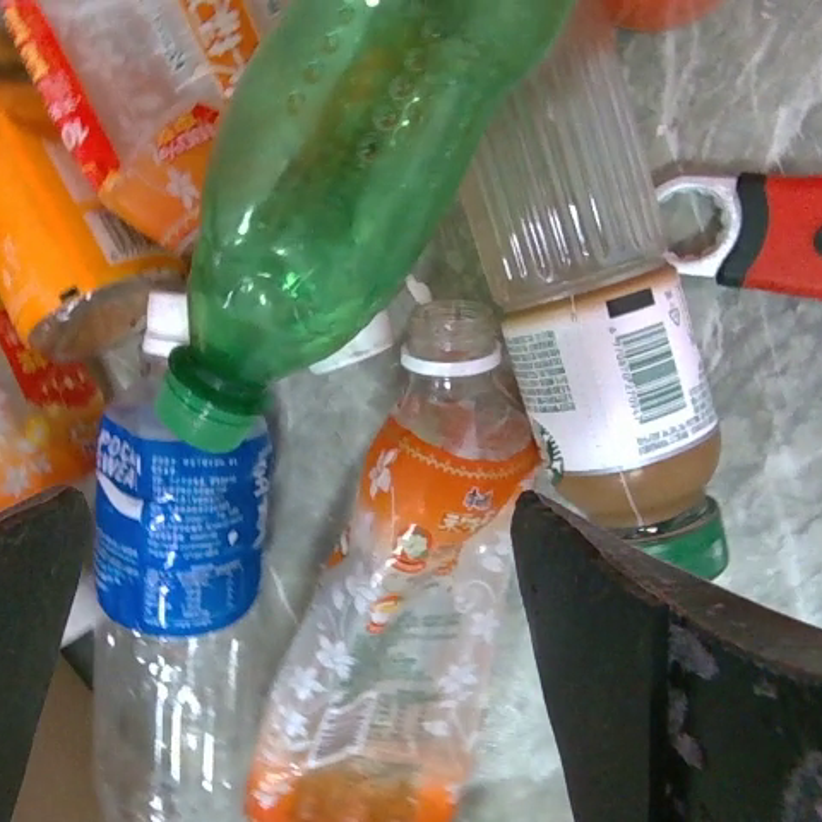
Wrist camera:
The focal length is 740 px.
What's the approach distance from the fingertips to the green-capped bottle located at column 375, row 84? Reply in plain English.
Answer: Close to 76 millimeters.
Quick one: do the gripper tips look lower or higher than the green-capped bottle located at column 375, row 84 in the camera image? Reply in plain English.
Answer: In the camera image, the gripper tips appear lower than the green-capped bottle located at column 375, row 84.
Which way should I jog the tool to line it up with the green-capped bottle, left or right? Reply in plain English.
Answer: My answer: right.
